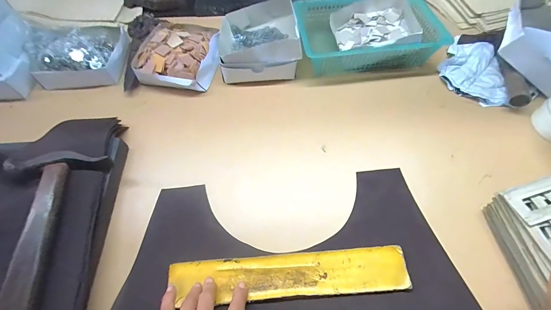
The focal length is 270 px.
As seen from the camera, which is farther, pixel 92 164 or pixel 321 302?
pixel 92 164

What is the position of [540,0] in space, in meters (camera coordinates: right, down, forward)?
(0.455, -0.266, 0.455)

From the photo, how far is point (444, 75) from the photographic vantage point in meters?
0.46

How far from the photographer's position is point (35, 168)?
0.33 meters

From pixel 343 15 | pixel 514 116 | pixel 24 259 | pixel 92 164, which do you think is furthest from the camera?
pixel 343 15

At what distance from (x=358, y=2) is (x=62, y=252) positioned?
23.77 inches

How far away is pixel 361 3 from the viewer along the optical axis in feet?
1.70

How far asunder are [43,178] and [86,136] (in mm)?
103

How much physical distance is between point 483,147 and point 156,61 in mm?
534

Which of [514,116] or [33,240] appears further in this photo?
[514,116]

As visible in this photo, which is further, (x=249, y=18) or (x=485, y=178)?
(x=249, y=18)

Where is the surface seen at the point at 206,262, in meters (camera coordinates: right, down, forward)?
(-0.081, 0.126, 0.312)

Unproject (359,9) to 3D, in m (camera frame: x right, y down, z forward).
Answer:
(0.165, -0.287, 0.522)

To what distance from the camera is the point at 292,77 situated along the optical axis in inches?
18.58

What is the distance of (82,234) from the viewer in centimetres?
29.3

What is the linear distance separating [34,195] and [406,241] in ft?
1.44

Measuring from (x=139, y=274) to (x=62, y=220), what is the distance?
0.10 metres

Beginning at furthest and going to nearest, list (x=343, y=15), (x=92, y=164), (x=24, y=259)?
(x=343, y=15) > (x=92, y=164) > (x=24, y=259)

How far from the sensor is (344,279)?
0.30 m

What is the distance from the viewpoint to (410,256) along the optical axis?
308 mm

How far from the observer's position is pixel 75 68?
0.47m

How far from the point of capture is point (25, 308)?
24.7cm

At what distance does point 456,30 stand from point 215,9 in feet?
1.68
